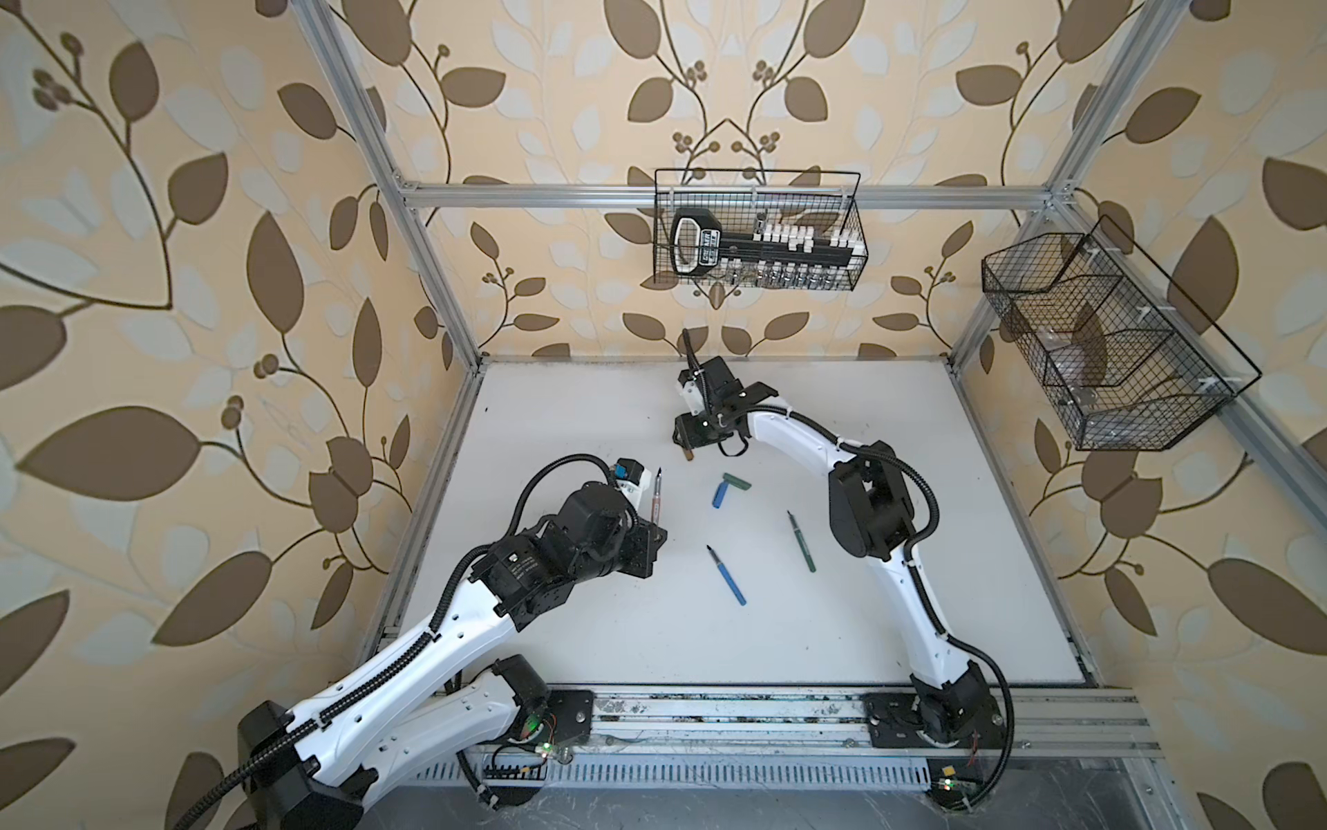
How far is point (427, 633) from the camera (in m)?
0.463
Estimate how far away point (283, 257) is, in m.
0.708
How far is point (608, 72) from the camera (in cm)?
79.5
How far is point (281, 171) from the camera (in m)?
0.694
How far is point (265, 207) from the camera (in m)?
0.664
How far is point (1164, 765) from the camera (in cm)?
71.9
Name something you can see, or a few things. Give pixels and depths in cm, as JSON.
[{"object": "aluminium frame back bar", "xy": [410, 195], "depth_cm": 93.0}, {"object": "green pen", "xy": [813, 568], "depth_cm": 89.9}, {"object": "black tool in basket", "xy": [699, 243], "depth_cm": 84.6}, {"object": "aluminium base rail", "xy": [898, 725], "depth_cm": 74.2}, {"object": "blue pen", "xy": [728, 576], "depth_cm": 88.9}]
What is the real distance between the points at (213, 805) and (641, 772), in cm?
49.5
